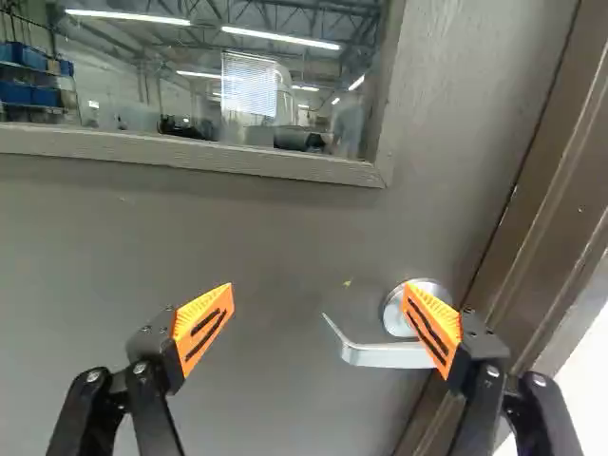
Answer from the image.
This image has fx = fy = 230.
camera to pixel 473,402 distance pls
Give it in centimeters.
About 9.1 centimeters.
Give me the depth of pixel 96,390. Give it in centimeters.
About 9.3 centimeters.
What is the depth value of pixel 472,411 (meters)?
About 0.087 meters.
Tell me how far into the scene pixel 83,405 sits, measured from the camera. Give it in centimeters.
About 8.7 centimeters.
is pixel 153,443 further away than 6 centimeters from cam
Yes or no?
Yes.
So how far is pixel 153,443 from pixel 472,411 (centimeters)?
About 11.9 centimeters.
